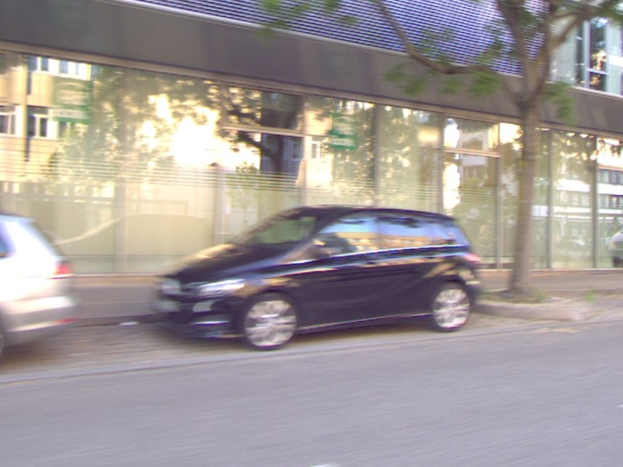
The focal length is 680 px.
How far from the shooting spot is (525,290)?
11.0 metres

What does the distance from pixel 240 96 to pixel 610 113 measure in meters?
9.62

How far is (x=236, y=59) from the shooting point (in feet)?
39.3

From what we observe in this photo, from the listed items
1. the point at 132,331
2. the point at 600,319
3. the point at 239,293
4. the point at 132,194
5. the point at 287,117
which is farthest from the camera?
the point at 287,117

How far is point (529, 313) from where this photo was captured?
9.97 meters

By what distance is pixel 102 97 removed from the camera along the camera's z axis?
11.6 meters

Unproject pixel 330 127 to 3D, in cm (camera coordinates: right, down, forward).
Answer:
(37, -207, 1384)

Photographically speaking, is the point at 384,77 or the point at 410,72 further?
the point at 410,72

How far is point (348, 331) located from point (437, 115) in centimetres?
816

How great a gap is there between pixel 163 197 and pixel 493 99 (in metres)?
7.99

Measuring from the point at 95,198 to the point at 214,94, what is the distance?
10.7 ft

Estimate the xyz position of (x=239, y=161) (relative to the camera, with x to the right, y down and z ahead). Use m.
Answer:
(-2.01, -1.93, 18.88)

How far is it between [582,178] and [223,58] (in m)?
11.3

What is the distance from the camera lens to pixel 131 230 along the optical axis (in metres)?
11.8

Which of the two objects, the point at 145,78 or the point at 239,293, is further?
the point at 145,78

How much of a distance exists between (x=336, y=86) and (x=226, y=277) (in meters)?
7.47

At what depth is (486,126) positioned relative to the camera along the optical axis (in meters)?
17.5

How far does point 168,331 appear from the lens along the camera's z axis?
7988 millimetres

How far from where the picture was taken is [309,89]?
44.3 feet

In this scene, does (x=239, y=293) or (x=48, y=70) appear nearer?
(x=239, y=293)

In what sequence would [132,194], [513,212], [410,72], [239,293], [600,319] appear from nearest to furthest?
[239,293]
[600,319]
[513,212]
[132,194]
[410,72]

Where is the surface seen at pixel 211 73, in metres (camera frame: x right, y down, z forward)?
(-1.84, -2.81, 12.32)

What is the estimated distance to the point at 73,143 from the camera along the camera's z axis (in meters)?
11.3
